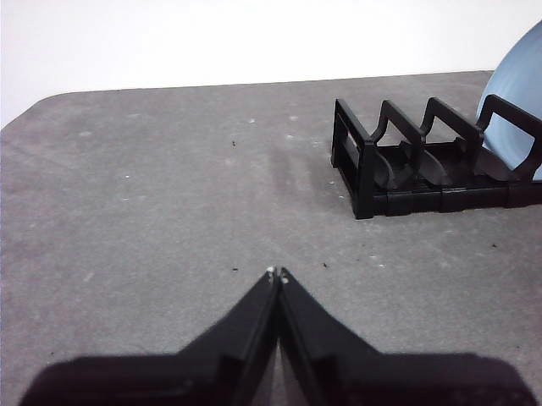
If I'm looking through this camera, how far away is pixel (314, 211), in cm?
37.5 cm

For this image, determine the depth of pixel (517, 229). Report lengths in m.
0.345 m

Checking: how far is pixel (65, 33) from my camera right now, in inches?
26.7 in

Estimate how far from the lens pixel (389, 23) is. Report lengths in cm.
73.3 cm

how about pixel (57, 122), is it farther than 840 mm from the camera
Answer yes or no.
no

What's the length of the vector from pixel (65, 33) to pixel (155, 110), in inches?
9.2 in

